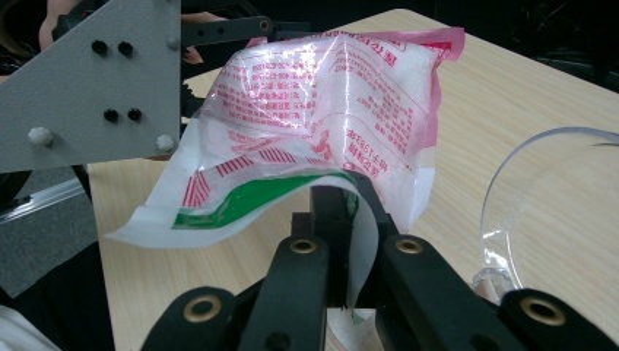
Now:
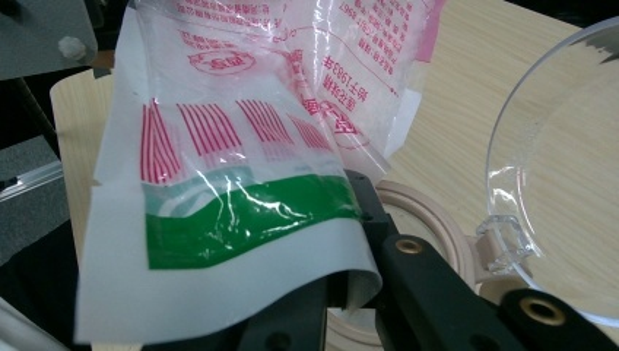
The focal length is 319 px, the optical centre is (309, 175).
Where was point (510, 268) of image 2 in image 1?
hidden
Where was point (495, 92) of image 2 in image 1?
[493, 137]
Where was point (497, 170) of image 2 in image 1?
[490, 232]
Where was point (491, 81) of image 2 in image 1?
[489, 125]
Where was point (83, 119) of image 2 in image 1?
hidden
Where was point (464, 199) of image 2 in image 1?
[464, 240]
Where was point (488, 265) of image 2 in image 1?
hidden
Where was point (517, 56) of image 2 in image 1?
[513, 102]
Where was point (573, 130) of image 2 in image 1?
[564, 176]
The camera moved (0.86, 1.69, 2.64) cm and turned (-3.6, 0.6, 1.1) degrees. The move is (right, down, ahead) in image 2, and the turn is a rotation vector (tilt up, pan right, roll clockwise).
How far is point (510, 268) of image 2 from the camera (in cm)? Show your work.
Match in image 1: hidden, so can't triangulate
Depth by eye ~ 12.1 cm
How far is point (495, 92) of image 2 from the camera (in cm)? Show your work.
Match in image 1: (493, 137)
Lens distortion: small
Corrected for the turn = (493, 137) rotated by (3.6, -0.6, -1.1) degrees = (489, 113)
Shift in y = 113 - 92 = 21 px
Pixels from centre = 113 - 175 = -62 px
Depth = (focal length * move down - pixels from centre * move ahead) / shift = (319 * 1.69 - (-62) * 2.64) / 21 = (539.11 - (-163.68)) / 21 = 702.79 / 21 = 33.5 cm
